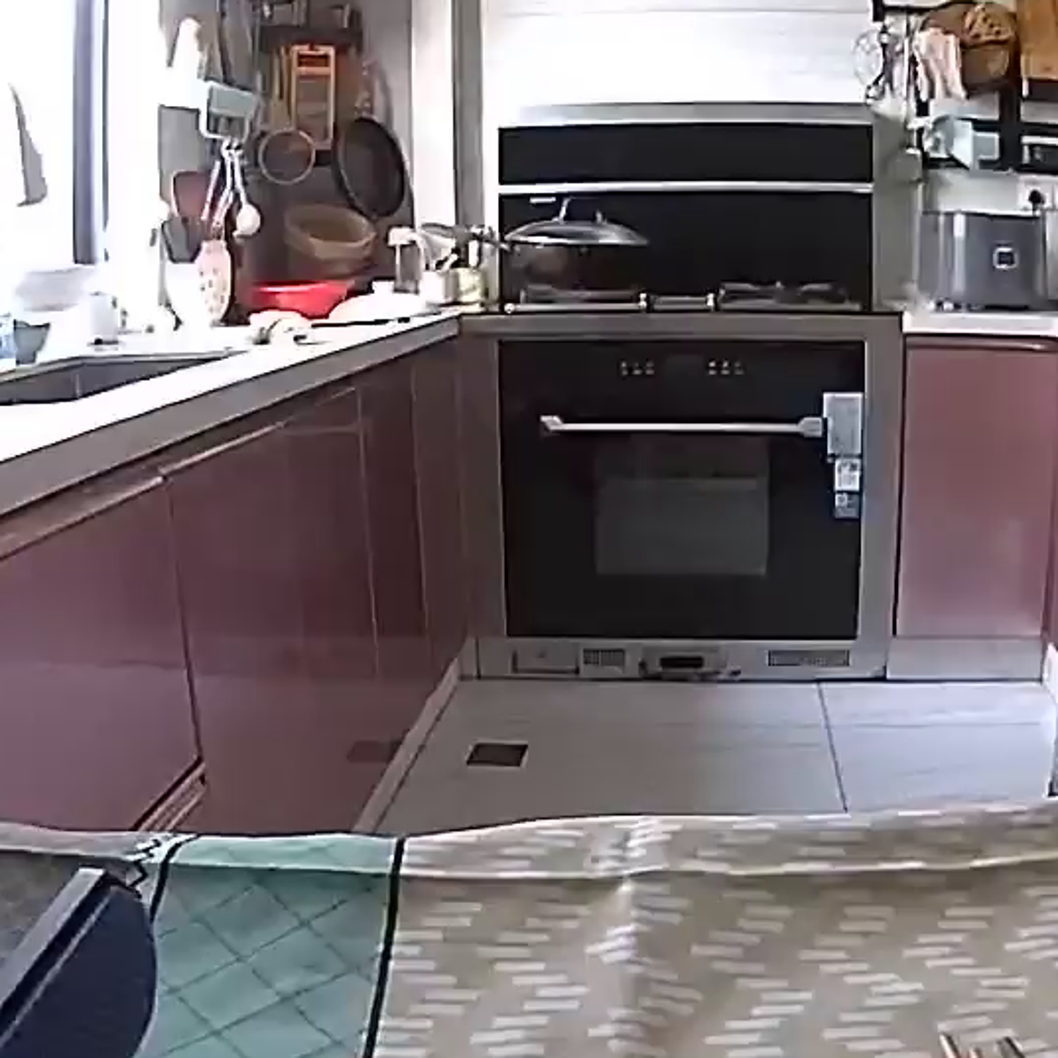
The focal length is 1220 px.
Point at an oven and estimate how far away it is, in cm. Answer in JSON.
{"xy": [690, 477], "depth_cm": 253.0}
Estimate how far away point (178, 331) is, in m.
2.13
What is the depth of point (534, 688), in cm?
259.6
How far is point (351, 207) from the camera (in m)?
2.83
